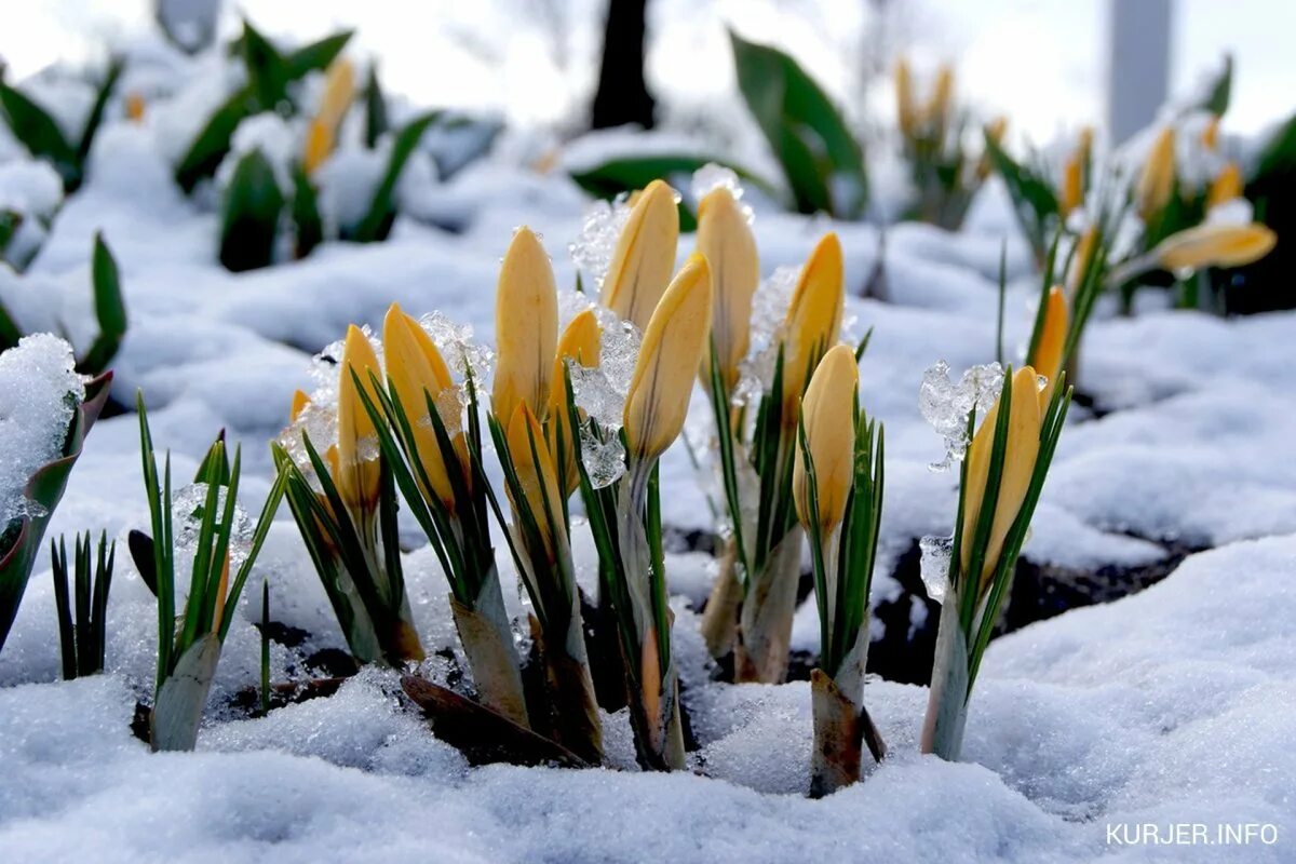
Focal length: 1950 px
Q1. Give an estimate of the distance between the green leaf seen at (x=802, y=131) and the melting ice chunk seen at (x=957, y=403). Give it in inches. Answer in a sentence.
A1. The distance of the green leaf seen at (x=802, y=131) from the melting ice chunk seen at (x=957, y=403) is about 16.3 inches.

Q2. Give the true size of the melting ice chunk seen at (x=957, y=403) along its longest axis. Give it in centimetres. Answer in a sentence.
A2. The actual length of the melting ice chunk seen at (x=957, y=403) is close to 1.5 centimetres.

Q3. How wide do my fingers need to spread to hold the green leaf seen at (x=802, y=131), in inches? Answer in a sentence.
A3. To fit around the green leaf seen at (x=802, y=131), the fingers should spread 1.0 inches.

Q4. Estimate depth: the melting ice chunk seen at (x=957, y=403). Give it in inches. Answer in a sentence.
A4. The melting ice chunk seen at (x=957, y=403) lies at roughly 10.3 inches from the camera.

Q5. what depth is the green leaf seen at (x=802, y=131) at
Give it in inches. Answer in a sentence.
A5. From the viewpoint of this photo, the green leaf seen at (x=802, y=131) is 26.1 inches away.

